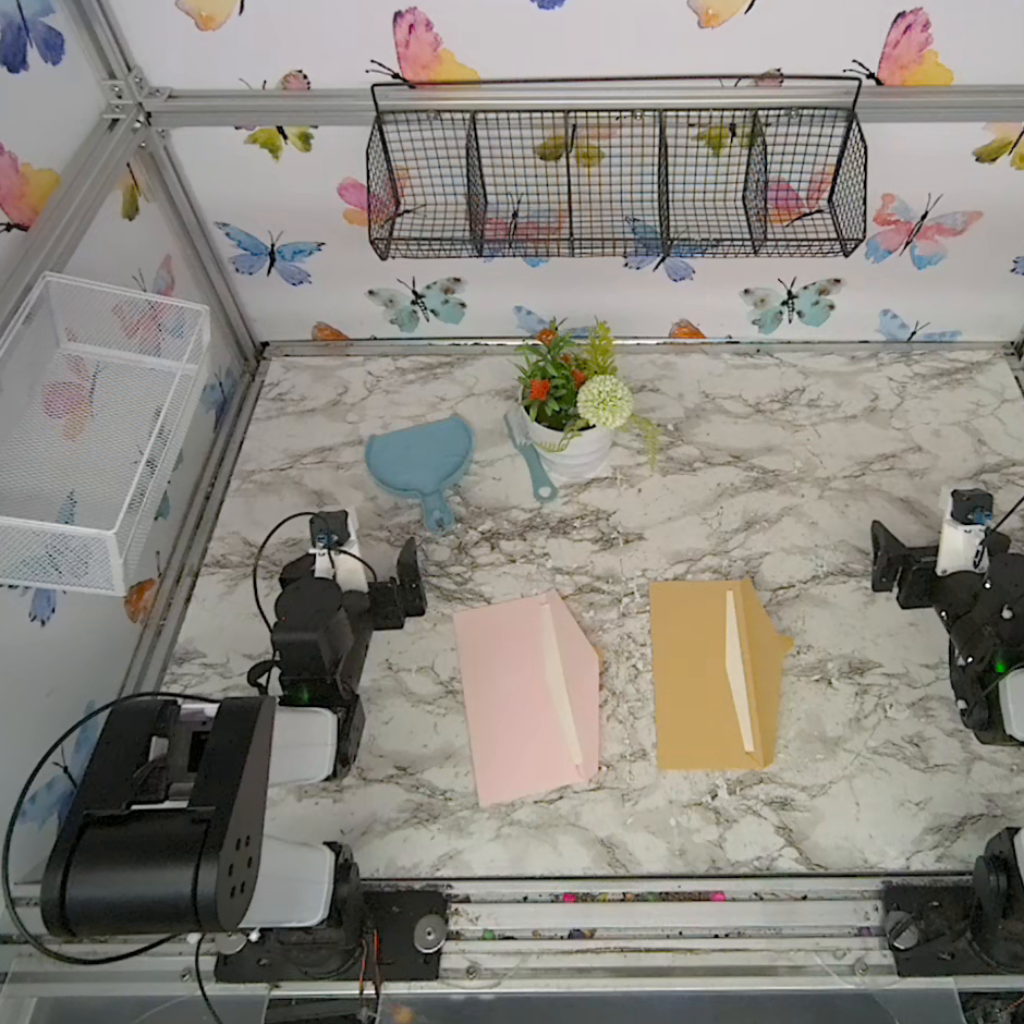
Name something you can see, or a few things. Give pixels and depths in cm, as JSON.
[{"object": "aluminium front rail", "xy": [805, 930], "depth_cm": 76.7}, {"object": "white pot with flowers", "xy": [569, 389], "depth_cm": 98.8}]
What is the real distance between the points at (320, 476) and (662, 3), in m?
0.715
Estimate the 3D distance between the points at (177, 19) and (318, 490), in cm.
56.6
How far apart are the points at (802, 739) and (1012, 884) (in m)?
0.245
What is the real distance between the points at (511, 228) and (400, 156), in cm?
18.8
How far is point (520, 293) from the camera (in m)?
1.208
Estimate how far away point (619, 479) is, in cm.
108.7
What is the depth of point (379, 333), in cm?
126.6
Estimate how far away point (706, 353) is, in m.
1.254
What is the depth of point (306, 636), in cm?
68.3
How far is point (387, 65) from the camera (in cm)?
94.6
